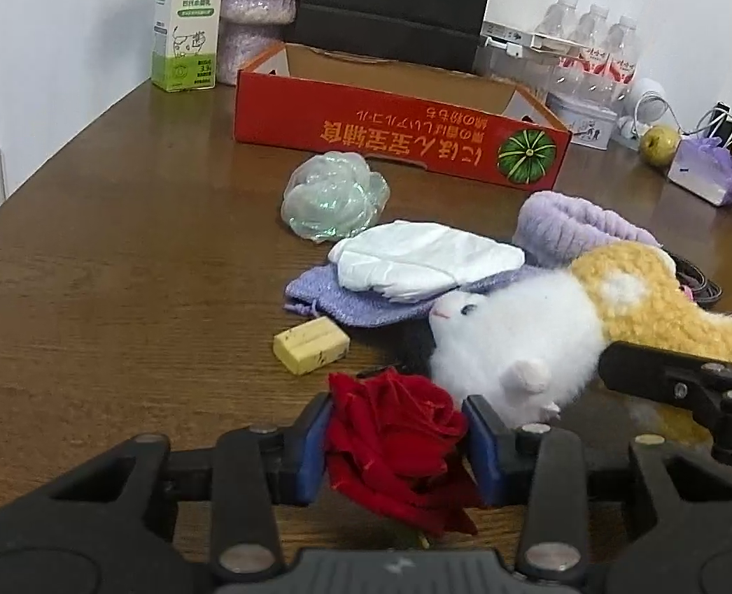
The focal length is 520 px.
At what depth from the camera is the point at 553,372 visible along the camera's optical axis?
170 mm

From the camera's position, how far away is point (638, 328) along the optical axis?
17.4 centimetres

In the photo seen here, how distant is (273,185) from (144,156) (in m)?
0.13

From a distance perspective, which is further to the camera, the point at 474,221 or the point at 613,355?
the point at 474,221

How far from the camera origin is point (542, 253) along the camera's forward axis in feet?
1.09

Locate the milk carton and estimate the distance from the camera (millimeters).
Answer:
[188, 16], 566 millimeters

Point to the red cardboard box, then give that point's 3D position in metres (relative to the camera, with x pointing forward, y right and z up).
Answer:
(398,142), at (0.478, 0.030, 0.146)

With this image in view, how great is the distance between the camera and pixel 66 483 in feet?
0.25

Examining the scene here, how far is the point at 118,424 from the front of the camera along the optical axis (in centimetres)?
20.0

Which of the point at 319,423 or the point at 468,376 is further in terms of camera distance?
the point at 468,376

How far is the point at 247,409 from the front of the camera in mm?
222

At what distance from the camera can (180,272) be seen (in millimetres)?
296

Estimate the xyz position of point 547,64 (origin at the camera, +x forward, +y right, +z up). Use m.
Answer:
(0.673, 0.261, 0.338)

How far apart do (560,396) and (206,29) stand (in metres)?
0.63

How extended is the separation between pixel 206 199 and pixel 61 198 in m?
0.12

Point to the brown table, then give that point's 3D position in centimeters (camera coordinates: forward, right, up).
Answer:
[55,302], at (25.3, -17.2, -0.5)

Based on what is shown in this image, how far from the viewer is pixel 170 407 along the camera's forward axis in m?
0.21

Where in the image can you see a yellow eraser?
[311,348]

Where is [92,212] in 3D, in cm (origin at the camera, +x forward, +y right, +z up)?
(33.6, -19.8, 5.8)

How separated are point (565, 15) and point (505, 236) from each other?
0.56 metres
